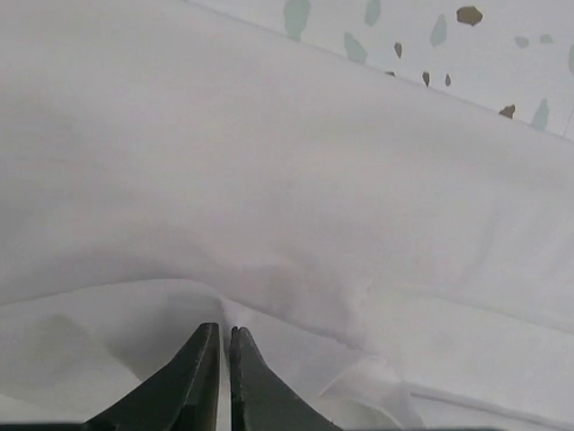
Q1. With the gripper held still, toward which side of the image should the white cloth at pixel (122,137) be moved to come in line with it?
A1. right

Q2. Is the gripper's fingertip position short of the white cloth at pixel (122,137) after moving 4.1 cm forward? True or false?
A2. true

